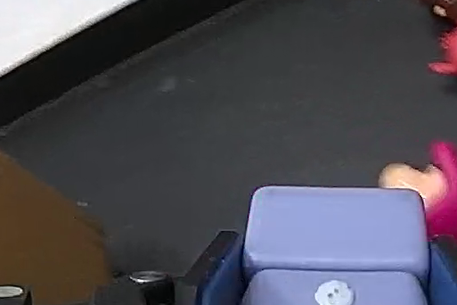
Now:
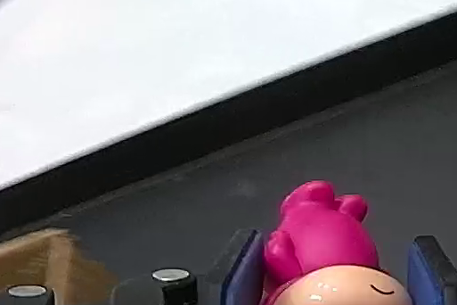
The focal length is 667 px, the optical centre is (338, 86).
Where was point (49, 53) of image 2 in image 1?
out of view
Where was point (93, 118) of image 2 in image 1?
[24, 37]
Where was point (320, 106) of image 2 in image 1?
out of view
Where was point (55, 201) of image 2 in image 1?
out of view
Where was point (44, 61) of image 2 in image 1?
out of view
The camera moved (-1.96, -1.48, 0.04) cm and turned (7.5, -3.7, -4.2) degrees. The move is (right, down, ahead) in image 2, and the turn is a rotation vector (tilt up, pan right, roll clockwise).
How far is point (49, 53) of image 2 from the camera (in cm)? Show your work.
In image 1: out of view, so can't triangulate
Depth ≈ 55.0 cm
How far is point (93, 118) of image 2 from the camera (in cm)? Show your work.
In image 1: (24, 37)
Lens distortion: too large to triangulate
Depth ≈ 44.5 cm
